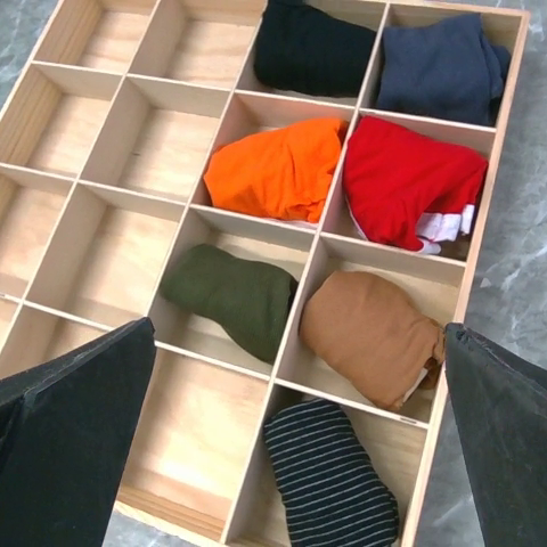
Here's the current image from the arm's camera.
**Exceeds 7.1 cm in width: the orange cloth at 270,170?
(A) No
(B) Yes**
B

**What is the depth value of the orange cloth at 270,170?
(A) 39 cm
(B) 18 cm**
A

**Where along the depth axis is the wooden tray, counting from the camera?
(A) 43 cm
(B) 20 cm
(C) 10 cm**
A

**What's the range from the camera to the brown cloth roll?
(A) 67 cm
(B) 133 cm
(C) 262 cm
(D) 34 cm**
D

